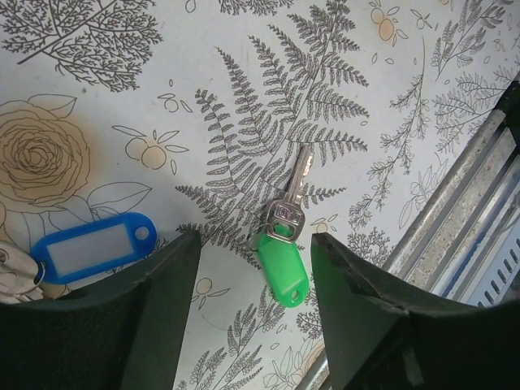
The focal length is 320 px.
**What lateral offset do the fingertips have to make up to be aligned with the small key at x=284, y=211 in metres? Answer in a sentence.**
I need to move sideways to line up with the small key at x=284, y=211, and the move is 0.016 metres right.

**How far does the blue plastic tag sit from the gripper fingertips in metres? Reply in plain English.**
Straight-line range from the fingertips to the blue plastic tag: 0.076 metres.

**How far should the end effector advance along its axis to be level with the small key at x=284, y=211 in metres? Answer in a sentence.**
The along-axis distance from the fingertips to the small key at x=284, y=211 works out to 0.020 metres.

